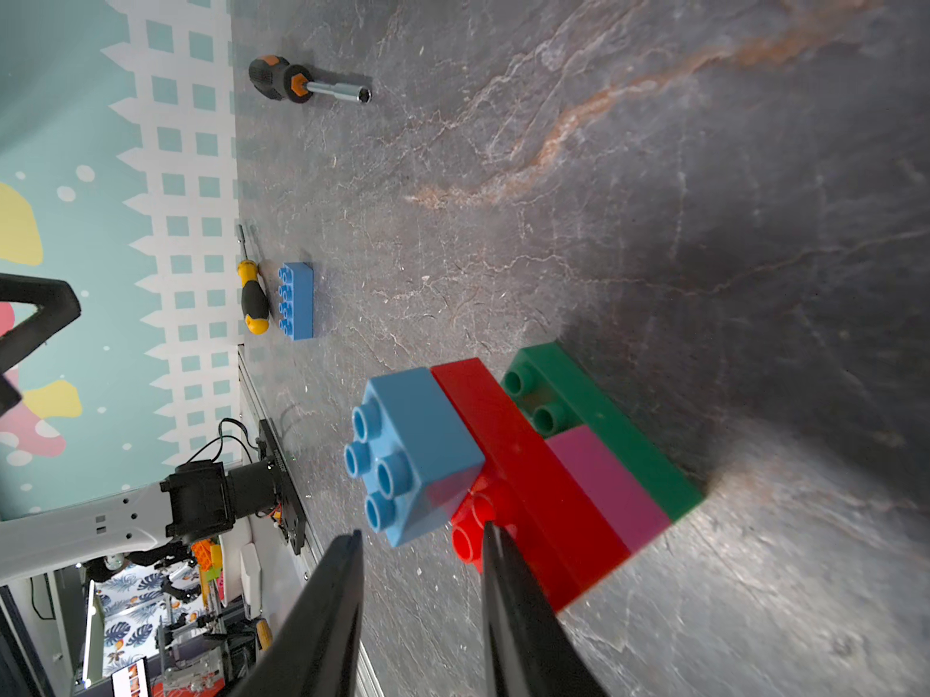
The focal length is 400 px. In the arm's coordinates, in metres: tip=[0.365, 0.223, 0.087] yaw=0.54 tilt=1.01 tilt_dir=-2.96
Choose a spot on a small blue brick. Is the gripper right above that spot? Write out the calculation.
Small blue brick: at (413, 455)
Going straight down, the gripper lands at: (469, 544)
Gap right in the picture ≈ -0.003 m
Gap up in the picture ≈ 0.025 m
Picture right, in the arm's axes = (cos(yaw), sin(yaw)) = (cos(0.54), sin(0.54)) = (0.858, 0.514)
Picture up, in the arm's axes = (-sin(yaw), cos(yaw)) = (-0.514, 0.858)
Move = gap right * picture right + gap up * picture up = -0.003 * (0.858, 0.514) + 0.025 * (-0.514, 0.858) = (-0.015, 0.020) m
Goal = tip + move = (0.365, 0.223) + (-0.015, 0.020) = (0.350, 0.243) m
Distance to move = sqrt((-0.015)^2 + 0.020^2) = 0.025 m
Lined up (within 0.02 m)? 0.025 >= 0.02, so no
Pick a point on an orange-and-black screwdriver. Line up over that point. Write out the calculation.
Orange-and-black screwdriver: at (284, 79)
Going straight down, the gripper lands at: (469, 544)
Gap right in the picture ≈ -0.266 m
Gap up in the picture ≈ 0.204 m
Picture right, in the arm's axes = (cos(yaw), sin(yaw)) = (cos(0.54), sin(0.54)) = (0.858, 0.514)
Picture up, in the arm's axes = (-sin(yaw), cos(yaw)) = (-0.514, 0.858)
Move = gap right * picture right + gap up * picture up = -0.266 * (0.858, 0.514) + 0.204 * (-0.514, 0.858) = (-0.333, 0.038) m
Goal = tip + move = (0.365, 0.223) + (-0.333, 0.038) = (0.032, 0.261) m
Distance to move = sqrt((-0.333)^2 + 0.038^2) = 0.335 m
Lined up before moving (within 0.02 m)? 0.335 >= 0.02, so no
